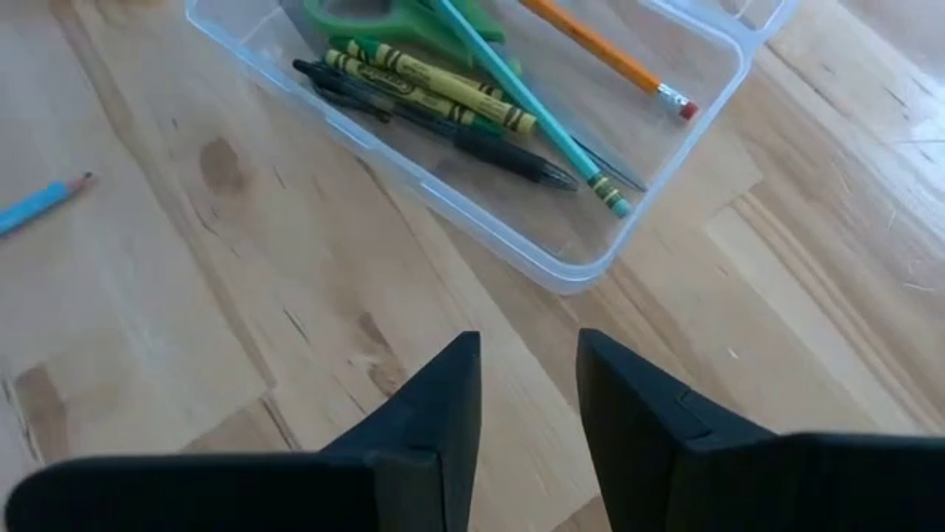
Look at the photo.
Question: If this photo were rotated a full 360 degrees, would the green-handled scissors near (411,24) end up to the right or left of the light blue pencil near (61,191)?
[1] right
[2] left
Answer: [1] right

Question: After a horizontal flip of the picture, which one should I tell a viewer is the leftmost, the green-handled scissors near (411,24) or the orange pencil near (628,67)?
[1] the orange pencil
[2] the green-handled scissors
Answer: [1] the orange pencil

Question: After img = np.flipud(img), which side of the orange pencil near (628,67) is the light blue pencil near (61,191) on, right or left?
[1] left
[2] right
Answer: [1] left

